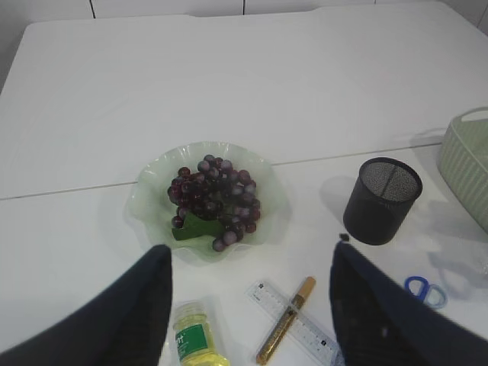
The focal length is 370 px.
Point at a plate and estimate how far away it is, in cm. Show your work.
Location: (149, 205)
Edges: (143, 223), (275, 174)
Apparent span = √((275 - 143)² + (223 - 174)²) = 141 px
Real span ≈ 20.7 cm
Depth = focal length × real span / apparent span = 370 × 20.7 / 141 = 54.3 cm
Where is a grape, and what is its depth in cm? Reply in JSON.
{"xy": [177, 221], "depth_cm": 52.6}
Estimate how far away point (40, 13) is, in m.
0.954
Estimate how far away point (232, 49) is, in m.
0.916
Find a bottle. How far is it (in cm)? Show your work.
Location: (195, 345)
Edges: (177, 348), (210, 333)
Apparent span = √((210 - 177)² + (348 - 333)²) = 36 px
Real span ≈ 3.8 cm
Depth = focal length × real span / apparent span = 370 × 3.8 / 36 = 39.1 cm
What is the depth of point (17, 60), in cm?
84.7
